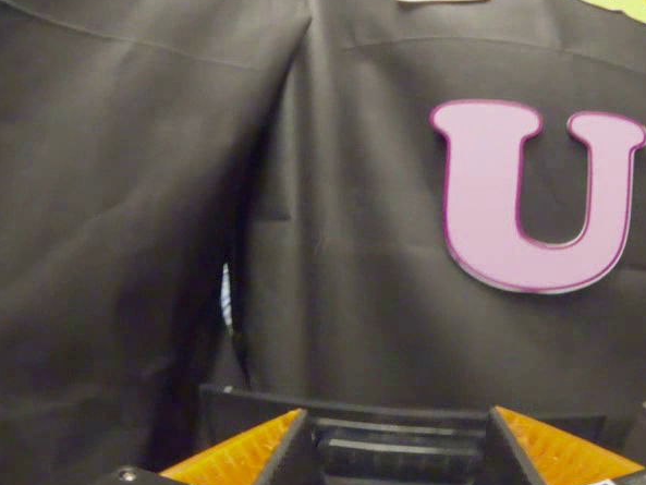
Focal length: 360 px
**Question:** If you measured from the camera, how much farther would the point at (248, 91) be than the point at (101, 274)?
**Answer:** 16.4 cm.

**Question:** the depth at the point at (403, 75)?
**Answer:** 48.3 cm.

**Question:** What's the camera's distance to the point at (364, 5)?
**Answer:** 50.2 cm.

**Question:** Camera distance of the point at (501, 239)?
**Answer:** 43.5 cm.

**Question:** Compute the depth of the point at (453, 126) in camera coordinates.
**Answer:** 44.9 cm.

